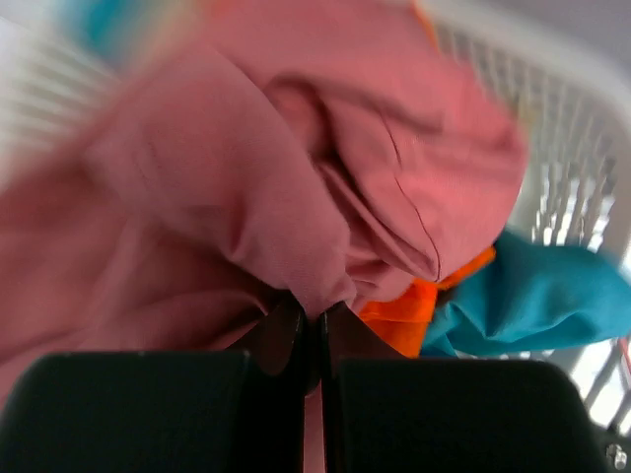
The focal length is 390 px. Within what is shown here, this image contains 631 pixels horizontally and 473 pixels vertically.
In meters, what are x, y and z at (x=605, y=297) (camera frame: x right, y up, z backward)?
(0.161, -0.033, -0.215)

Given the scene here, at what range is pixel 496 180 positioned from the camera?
0.553 ft

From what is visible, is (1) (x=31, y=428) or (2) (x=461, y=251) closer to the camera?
(1) (x=31, y=428)

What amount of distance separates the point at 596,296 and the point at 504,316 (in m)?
0.052

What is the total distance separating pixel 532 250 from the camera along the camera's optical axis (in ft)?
0.777

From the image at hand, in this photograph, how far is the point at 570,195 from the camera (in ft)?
0.920

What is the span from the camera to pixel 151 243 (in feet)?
0.506

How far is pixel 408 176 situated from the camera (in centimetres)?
15.1

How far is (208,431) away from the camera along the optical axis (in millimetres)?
31

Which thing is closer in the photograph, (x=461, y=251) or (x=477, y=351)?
(x=461, y=251)

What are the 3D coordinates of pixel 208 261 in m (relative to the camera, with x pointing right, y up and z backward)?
(-0.044, -0.009, -0.151)

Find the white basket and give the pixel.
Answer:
(572, 127)

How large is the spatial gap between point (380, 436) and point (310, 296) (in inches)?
3.48

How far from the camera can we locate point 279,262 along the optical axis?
0.121 meters

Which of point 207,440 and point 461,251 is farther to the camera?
point 461,251

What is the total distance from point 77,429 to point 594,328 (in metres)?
0.252

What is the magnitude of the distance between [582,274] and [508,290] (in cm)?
4.1

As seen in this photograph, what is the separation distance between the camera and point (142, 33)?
224mm
